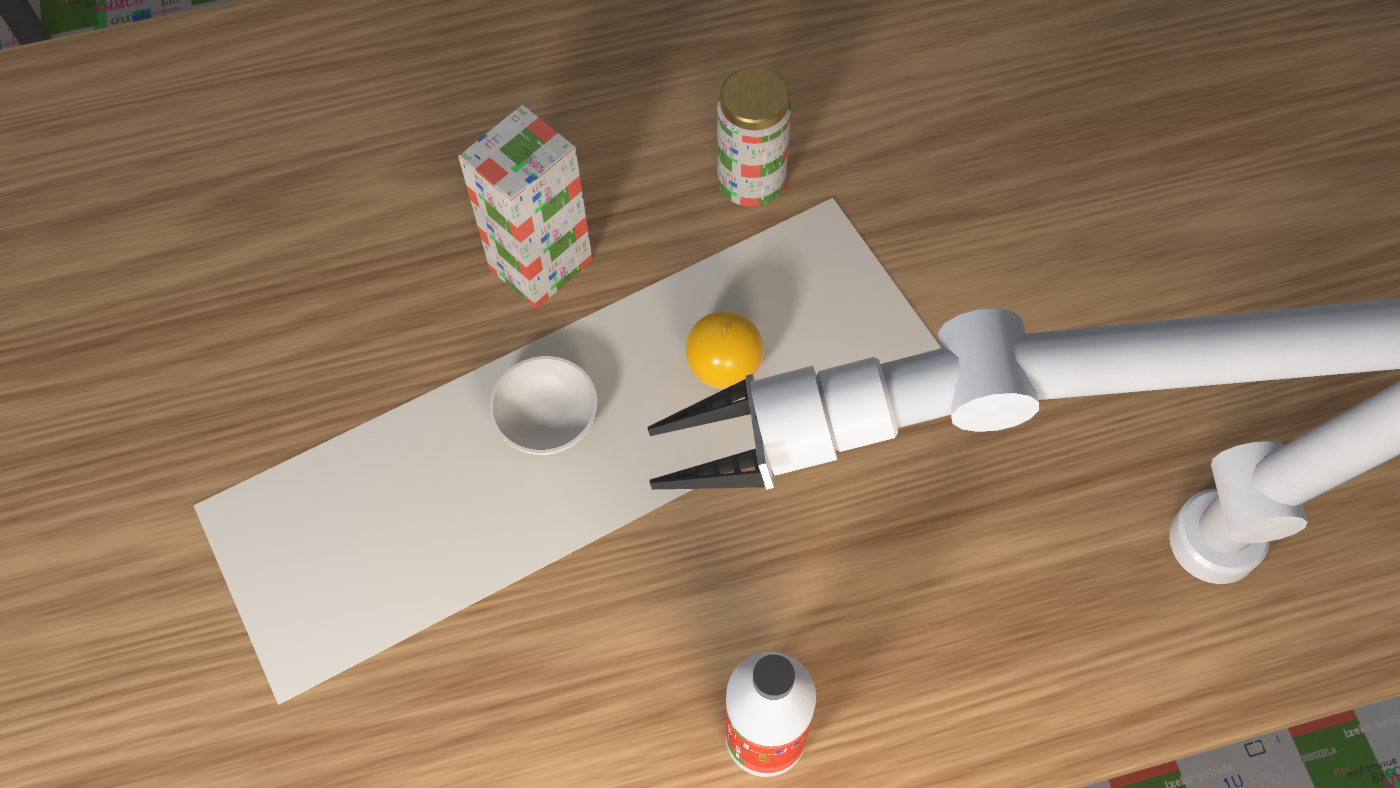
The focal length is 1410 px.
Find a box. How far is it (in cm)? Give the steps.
Position in the image: (528, 205)
Edge pixels: (476, 221), (581, 192)
Size in pixels = √((581 - 476)² + (221 - 192)²) = 109 px
Physical size ≈ 10.1 cm
Depth = focal length · physical size / size in pixels = 1410 · 10.1 / 109 = 130.7 cm
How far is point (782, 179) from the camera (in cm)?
139.0
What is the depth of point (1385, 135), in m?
1.440
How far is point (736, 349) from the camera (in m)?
1.265
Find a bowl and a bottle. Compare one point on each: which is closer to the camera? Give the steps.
Bowl: at (543, 405), depth ≈ 130.7 cm
Bottle: at (768, 713), depth ≈ 102.4 cm
Depths: 102.4 < 130.7
Closer: bottle
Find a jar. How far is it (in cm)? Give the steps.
Position in the image: (753, 136)
Edge pixels: (717, 137), (788, 137)
Size in pixels = 788 - 717 = 71 px
Physical size ≈ 6.6 cm
Depth = focal length · physical size / size in pixels = 1410 · 6.6 / 71 = 131.1 cm
